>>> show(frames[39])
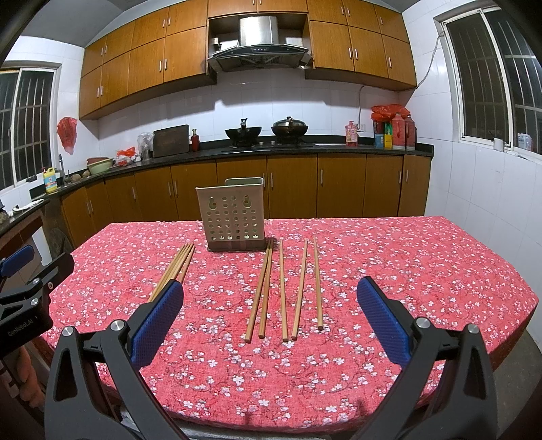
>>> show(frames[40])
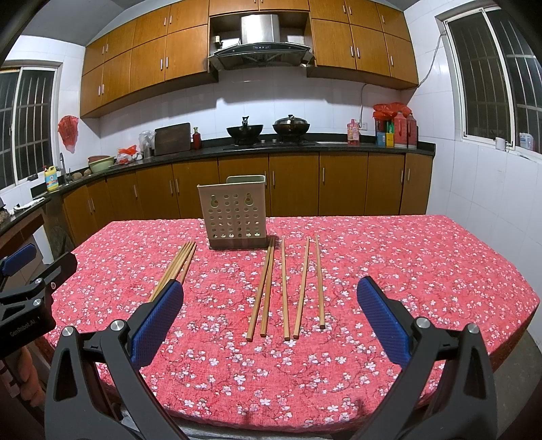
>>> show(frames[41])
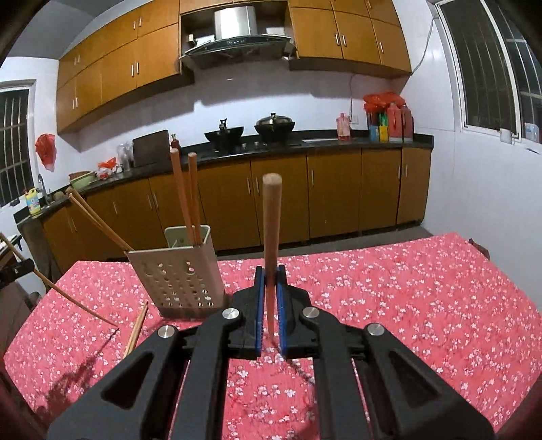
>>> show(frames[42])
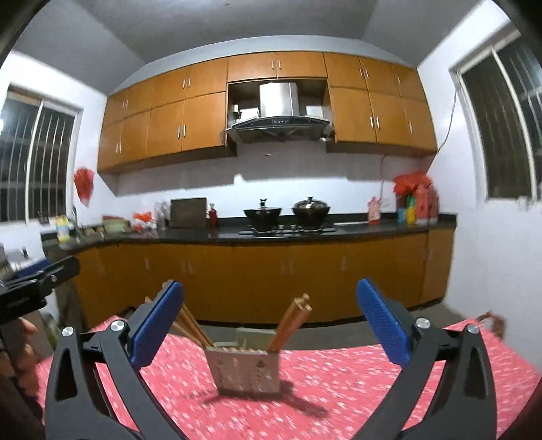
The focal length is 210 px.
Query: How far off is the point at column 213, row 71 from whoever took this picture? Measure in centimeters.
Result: Approximately 157.0 cm.
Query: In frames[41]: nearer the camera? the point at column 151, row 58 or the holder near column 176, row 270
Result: The holder near column 176, row 270.
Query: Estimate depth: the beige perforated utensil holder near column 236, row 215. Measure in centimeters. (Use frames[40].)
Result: Approximately 41.9 cm.
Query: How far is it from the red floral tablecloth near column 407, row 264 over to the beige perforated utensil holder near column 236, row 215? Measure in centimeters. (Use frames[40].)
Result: Approximately 36.1 cm.
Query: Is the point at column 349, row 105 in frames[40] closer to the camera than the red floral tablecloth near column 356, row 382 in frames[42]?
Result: Nope.
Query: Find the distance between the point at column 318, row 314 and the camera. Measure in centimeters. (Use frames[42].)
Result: Approximately 148.0 cm.
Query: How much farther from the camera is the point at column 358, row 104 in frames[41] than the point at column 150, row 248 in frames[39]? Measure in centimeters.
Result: 126.0 cm.
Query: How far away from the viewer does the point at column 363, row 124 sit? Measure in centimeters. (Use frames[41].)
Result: Approximately 179.3 cm.
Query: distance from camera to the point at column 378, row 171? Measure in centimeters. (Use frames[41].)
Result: Approximately 141.8 cm.
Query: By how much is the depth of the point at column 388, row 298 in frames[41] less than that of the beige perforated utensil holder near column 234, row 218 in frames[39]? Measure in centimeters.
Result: 11.4 cm.
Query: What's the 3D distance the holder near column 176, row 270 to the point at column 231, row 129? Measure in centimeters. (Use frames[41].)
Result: Approximately 135.1 cm.
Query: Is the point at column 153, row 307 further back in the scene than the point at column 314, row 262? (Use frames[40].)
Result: Nope.
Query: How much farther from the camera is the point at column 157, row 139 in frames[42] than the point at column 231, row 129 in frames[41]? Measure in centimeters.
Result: 26.8 cm.
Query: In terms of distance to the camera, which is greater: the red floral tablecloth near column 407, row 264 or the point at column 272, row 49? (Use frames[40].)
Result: The point at column 272, row 49.
